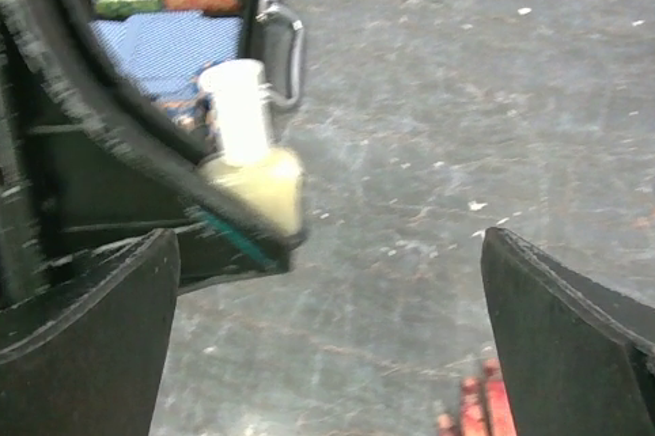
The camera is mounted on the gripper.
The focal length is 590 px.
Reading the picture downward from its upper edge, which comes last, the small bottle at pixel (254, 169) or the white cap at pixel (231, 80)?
the small bottle

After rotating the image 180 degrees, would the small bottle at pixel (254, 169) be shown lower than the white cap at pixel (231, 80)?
no

